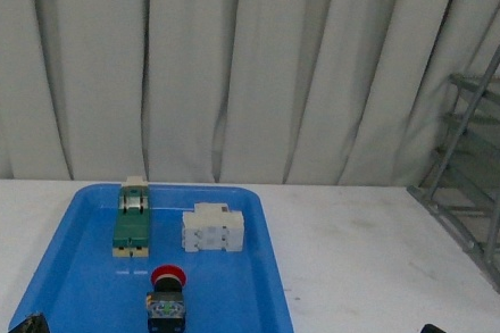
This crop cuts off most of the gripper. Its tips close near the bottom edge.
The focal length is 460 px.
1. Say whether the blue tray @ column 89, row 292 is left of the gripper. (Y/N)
Y
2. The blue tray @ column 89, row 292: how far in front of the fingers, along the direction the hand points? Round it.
~13 inches
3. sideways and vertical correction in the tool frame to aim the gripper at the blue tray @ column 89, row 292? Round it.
left: 5 inches, down: 10 inches
